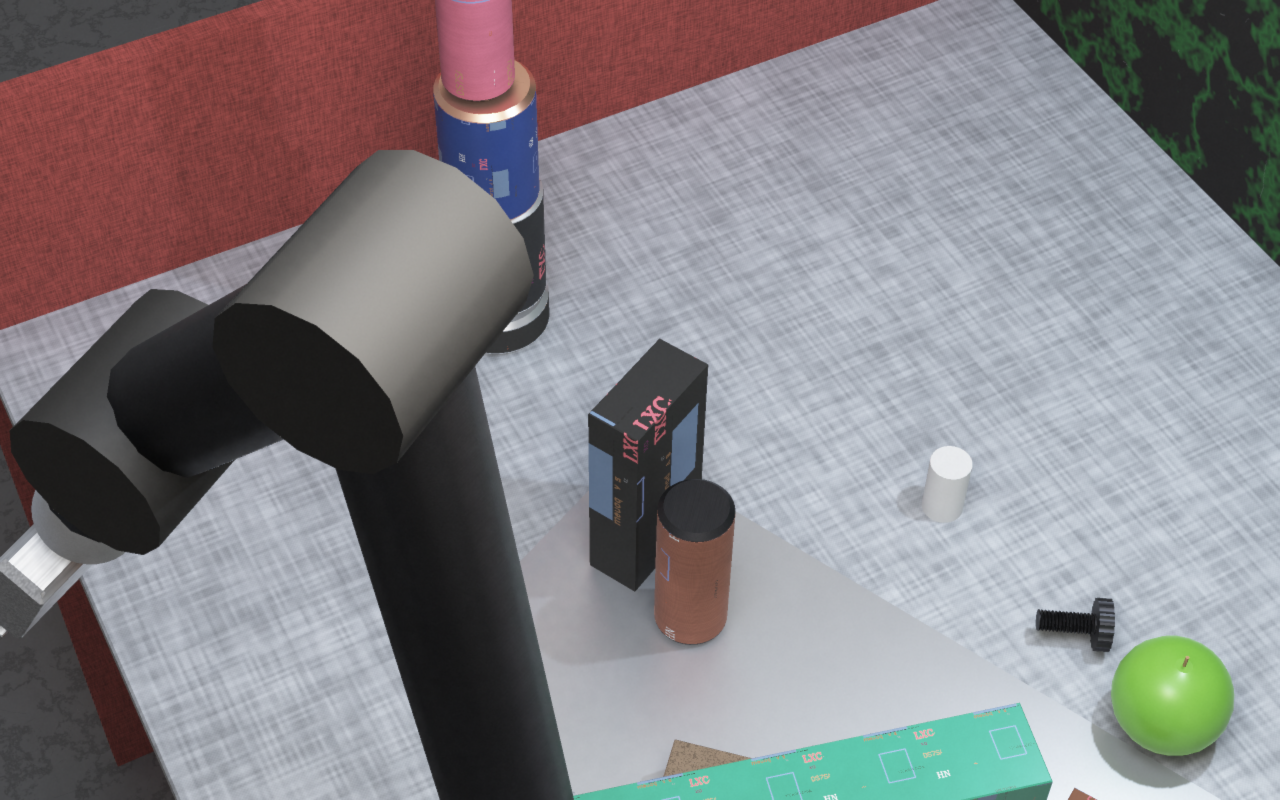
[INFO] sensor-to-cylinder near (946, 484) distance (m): 1.51
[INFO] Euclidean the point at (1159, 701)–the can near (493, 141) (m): 0.60
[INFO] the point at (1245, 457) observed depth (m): 1.59
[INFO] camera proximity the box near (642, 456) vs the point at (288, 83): box near (642, 456)
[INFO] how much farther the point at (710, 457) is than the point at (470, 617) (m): 0.80
